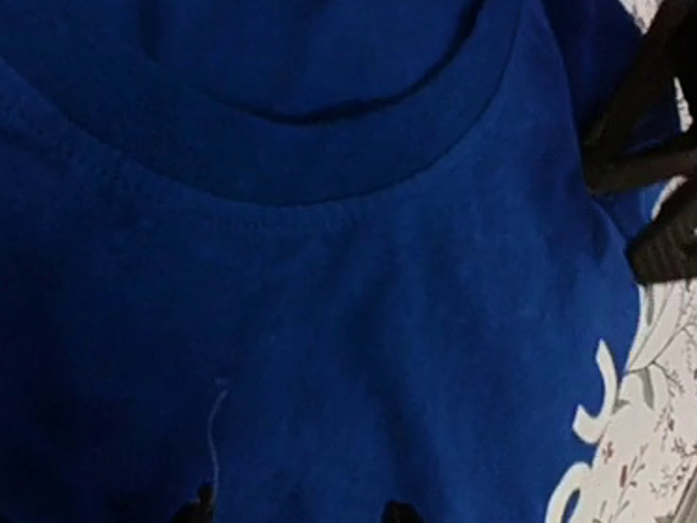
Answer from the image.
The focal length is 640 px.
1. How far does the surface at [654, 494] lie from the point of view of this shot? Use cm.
approximately 30 cm
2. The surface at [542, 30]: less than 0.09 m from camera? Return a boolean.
false
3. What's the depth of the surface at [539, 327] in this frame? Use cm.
approximately 20 cm
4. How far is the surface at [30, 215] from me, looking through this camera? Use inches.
approximately 4 in
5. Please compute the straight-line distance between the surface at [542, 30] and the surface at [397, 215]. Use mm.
approximately 100 mm
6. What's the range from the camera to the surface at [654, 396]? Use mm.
approximately 290 mm
